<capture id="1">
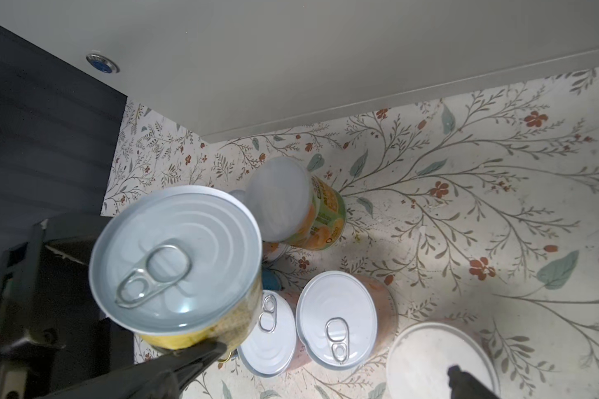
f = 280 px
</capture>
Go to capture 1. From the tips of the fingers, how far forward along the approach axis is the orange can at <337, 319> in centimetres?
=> Looks like 11.1 centimetres.
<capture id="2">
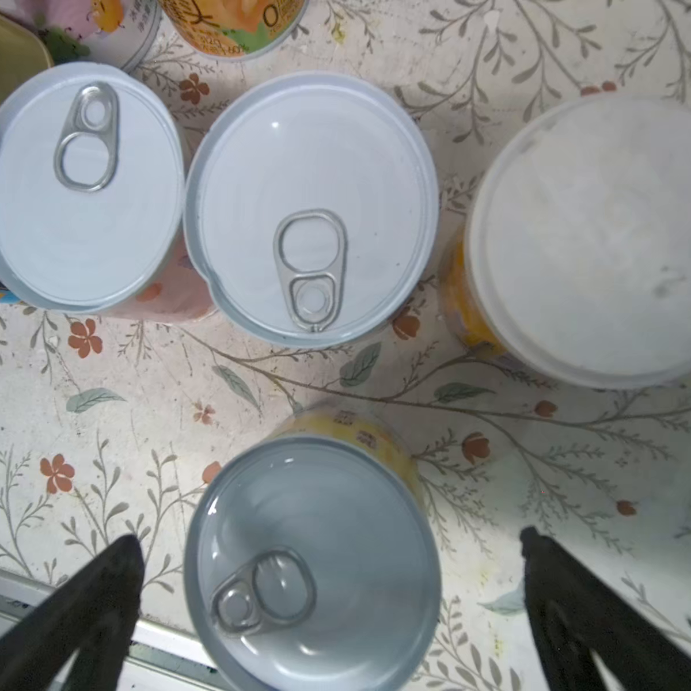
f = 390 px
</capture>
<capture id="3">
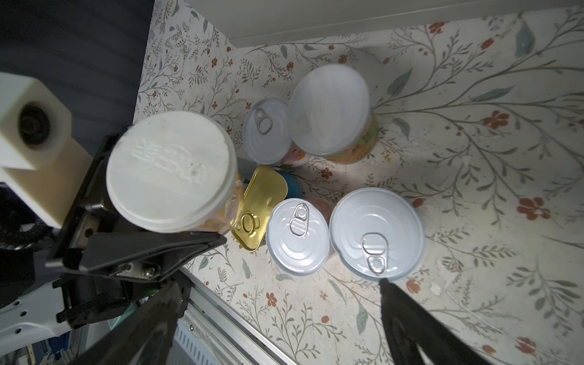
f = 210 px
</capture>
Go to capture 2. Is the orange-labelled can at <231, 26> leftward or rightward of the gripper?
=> Confirmed: left.
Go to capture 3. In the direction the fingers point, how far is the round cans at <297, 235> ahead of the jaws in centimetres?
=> That'd be 10.4 centimetres.
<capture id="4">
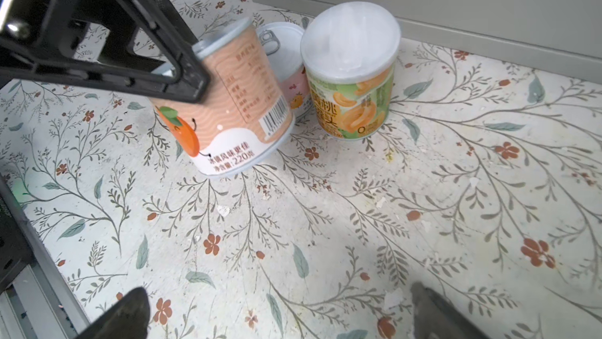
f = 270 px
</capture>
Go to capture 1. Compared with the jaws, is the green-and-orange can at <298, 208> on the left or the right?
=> My answer: left.
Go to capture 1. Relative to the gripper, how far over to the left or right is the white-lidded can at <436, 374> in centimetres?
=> That's 7.7 centimetres to the right.
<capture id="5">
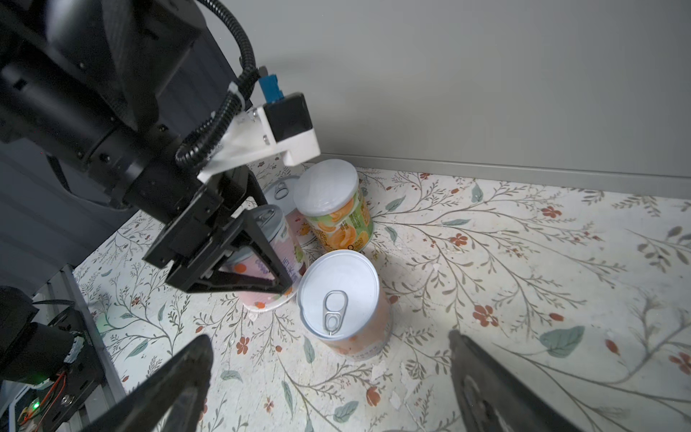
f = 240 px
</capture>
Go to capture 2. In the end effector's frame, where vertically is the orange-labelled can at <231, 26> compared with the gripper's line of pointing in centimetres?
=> It's 12.3 centimetres up.
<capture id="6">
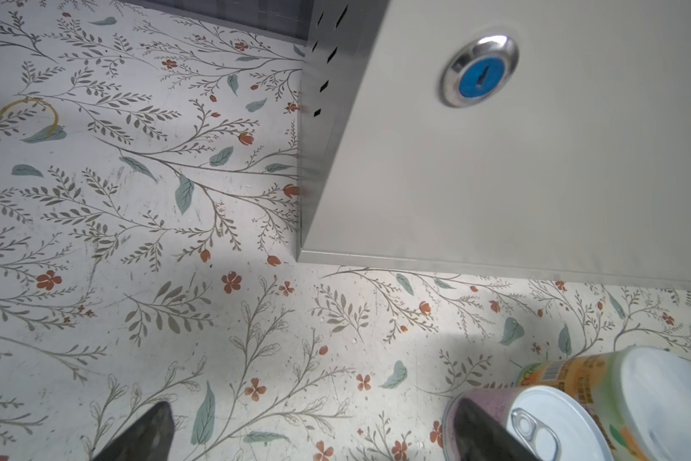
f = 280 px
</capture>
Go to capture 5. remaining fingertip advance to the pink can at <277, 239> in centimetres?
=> Estimated 11.0 centimetres.
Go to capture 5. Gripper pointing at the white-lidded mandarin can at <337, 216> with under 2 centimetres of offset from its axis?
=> nope
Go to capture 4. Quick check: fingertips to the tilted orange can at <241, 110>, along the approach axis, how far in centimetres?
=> Close to 7.4 centimetres.
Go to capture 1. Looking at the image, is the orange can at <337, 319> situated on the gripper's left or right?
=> Right, that's it.
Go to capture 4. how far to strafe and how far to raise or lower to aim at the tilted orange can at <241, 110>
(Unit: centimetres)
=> Needs 2.0 centimetres to the left and 4.1 centimetres up to point at the tilted orange can at <241, 110>.
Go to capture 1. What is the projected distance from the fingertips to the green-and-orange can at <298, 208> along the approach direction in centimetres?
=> About 16.0 centimetres along the axis.
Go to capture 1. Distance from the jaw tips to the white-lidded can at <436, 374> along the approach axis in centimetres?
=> Roughly 5.5 centimetres.
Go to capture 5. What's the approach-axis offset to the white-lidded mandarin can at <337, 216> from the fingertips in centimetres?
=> About 16.0 centimetres, forward only.
